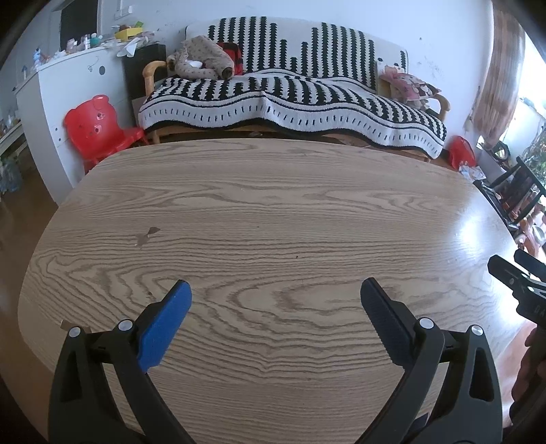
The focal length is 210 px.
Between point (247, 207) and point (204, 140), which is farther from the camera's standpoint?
point (204, 140)

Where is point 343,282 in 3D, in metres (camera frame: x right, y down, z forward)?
(0.081, 0.071, 0.228)

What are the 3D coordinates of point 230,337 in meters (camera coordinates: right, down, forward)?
(-0.042, 0.113, 0.179)

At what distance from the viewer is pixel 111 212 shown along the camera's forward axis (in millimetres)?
278

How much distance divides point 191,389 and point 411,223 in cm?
38.3

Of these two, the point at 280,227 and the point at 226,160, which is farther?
the point at 226,160

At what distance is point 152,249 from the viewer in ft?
0.790

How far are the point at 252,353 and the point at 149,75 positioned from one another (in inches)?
46.24

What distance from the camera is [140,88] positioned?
3.552 feet

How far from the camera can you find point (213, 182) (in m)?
0.339

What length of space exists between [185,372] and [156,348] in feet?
0.422

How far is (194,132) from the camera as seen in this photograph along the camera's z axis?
899 millimetres

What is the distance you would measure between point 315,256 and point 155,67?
1.152 m

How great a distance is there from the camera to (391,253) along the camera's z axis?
0.260 meters

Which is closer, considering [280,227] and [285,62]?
[280,227]

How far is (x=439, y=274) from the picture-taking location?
0.769 feet

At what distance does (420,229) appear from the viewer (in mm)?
296

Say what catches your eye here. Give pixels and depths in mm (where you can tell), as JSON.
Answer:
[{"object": "sofa", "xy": [293, 99], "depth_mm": 797}, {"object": "red bag", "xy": [461, 152]}, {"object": "small dark stain", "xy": [147, 235], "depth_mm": 255}, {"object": "wooden table", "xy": [259, 212], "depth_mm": 299}]
